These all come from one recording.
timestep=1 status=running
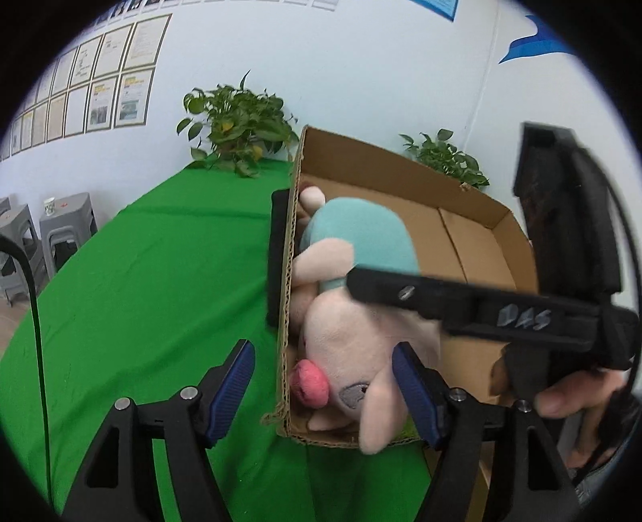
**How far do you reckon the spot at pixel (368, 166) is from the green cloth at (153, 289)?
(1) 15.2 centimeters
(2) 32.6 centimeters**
2

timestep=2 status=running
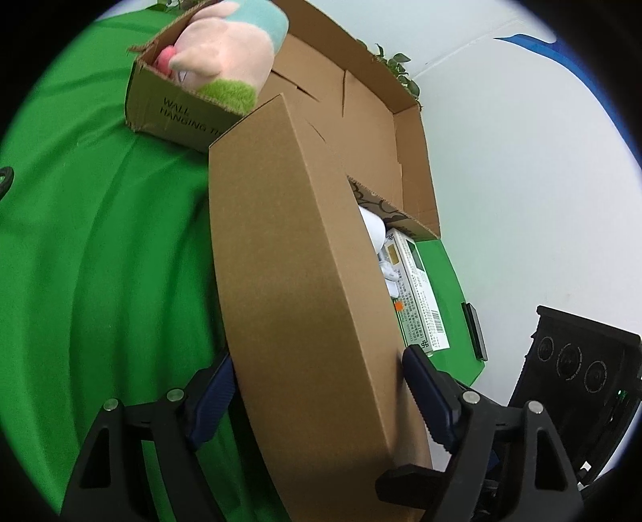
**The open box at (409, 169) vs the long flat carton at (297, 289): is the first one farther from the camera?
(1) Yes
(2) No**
1

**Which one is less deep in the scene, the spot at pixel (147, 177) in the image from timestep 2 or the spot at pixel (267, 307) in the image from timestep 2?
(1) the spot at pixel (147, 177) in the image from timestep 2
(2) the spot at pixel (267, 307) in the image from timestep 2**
2

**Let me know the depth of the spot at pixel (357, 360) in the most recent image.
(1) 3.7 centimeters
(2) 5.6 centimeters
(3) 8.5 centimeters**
3

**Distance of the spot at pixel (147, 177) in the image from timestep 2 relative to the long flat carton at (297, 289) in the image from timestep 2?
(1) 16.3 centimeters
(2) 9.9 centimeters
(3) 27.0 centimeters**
1

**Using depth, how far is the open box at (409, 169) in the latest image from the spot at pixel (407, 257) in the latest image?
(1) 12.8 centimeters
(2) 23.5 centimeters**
2

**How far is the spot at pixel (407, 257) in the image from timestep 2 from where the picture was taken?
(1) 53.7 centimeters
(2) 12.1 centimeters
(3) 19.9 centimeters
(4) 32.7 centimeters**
4

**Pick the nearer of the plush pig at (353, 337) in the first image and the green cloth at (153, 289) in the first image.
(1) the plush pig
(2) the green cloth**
1

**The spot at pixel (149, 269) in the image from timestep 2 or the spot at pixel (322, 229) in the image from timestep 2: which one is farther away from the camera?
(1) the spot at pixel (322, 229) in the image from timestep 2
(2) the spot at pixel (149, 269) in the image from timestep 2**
2

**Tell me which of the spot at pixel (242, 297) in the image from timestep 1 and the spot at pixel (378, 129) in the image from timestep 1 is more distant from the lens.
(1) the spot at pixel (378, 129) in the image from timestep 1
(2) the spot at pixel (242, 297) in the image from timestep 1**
1

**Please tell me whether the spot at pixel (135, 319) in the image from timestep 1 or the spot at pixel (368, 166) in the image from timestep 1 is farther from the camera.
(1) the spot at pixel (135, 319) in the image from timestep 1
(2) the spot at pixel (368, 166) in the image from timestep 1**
2

